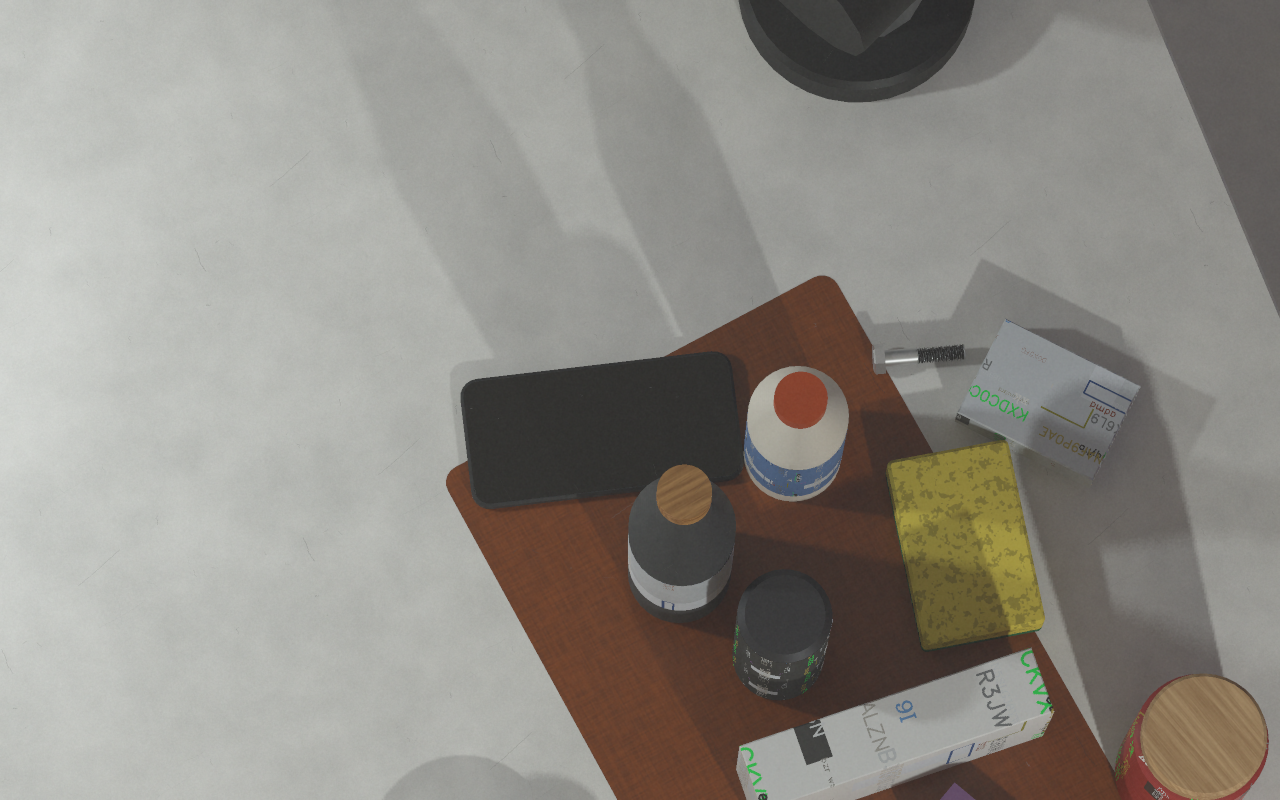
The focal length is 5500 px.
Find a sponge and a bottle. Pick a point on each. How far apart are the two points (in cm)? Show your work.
Sponge: pixel (964, 545), depth ≈ 317.7 cm
Bottle: pixel (681, 545), depth ≈ 302.9 cm
Gap across the image ≈ 16.5 cm
Depth gap = 317.7 − 302.9 = 14.8 cm
Straight-line distance = √(gap across the image² + depth gap²) = √(16.5² + 14.8²) = 22.2 cm
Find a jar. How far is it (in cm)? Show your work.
Pixel: (1193, 742)
Edge pixels: (1125, 736), (1267, 736)
Apparent size = 1267 − 1125 = 142 px
True size ≈ 7.9 cm
Distance from the camera = focal length × true size / apparent size = 5500 × 7.9 / 142 = 306.0 cm
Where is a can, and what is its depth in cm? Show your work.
Pixel: (781, 634)
Edge pixels: (736, 625), (826, 643)
Apparent size = √((826 − 736)² + (643 − 625)²) = 92 px
True size ≈ 5.1 cm
Distance from the camera = focal length × true size / apparent size = 5500 × 5.1 / 92 = 304.9 cm
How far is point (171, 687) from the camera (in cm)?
318.4
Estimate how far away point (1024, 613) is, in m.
3.169
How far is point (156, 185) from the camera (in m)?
3.250
